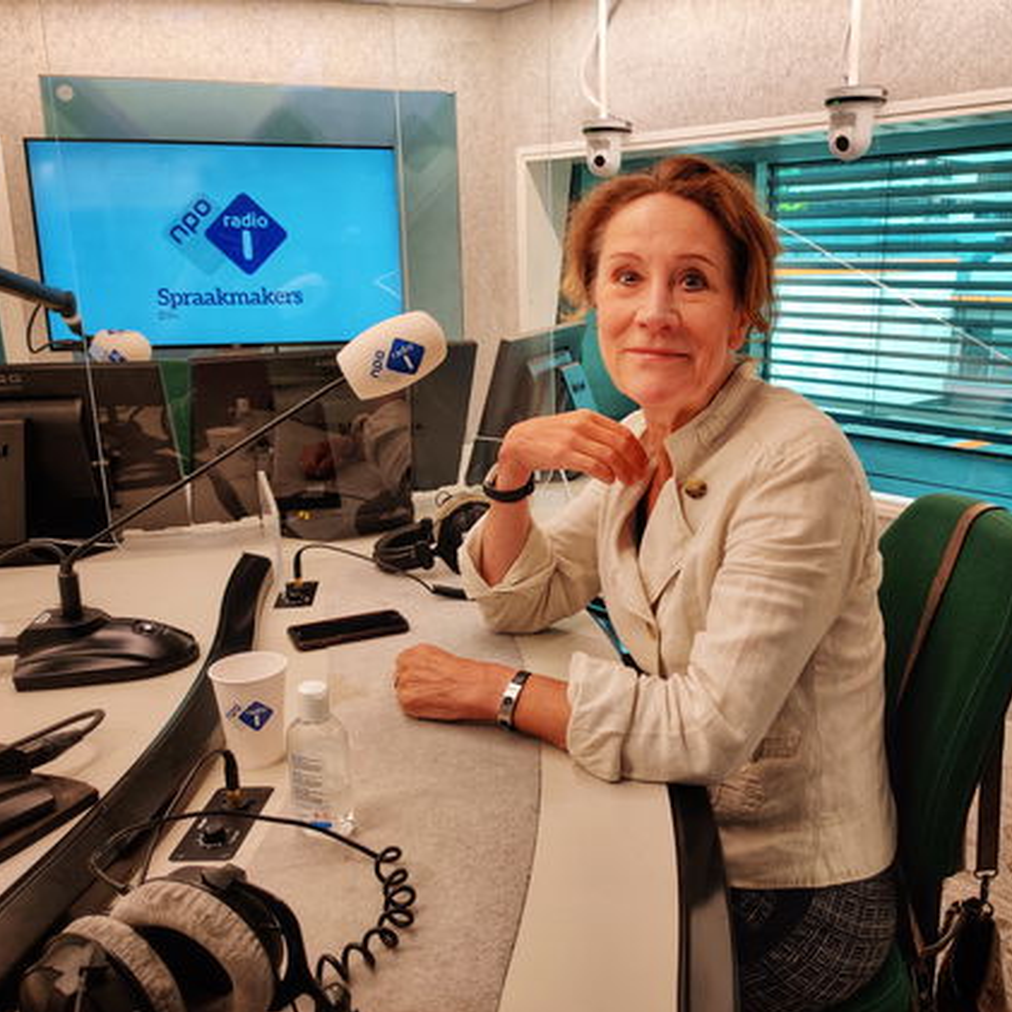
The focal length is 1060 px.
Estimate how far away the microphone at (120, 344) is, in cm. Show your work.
Opposite edges: (88, 347), (152, 347)
Physical size across the line of sight ≈ 12.4 cm
Size in the image = 152 − 88 = 64 px
Depth = focal length × physical size ÷ size in the image = 1060 × 12.4 ÷ 64 = 205.4 cm
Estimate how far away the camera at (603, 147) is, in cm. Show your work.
Opposite edges: (606, 116), (606, 177)
Physical size across the line of sight ≈ 18.5 cm
Size in the image = 177 − 116 = 61 px
Depth = focal length × physical size ÷ size in the image = 1060 × 18.5 ÷ 61 = 321.5 cm
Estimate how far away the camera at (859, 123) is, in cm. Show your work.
Opposite edges: (853, 84), (853, 161)
Physical size across the line of sight ≈ 18.6 cm
Size in the image = 161 − 84 = 77 px
Depth = focal length × physical size ÷ size in the image = 1060 × 18.6 ÷ 77 = 256.1 cm
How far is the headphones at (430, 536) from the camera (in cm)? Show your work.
Opposite edges: (379, 568), (488, 499)
Physical size across the line of sight ≈ 20.1 cm
Size in the image = √((488 − 379)² + (568 − 499)²) = 129 px
Depth = focal length × physical size ÷ size in the image = 1060 × 20.1 ÷ 129 = 165.2 cm
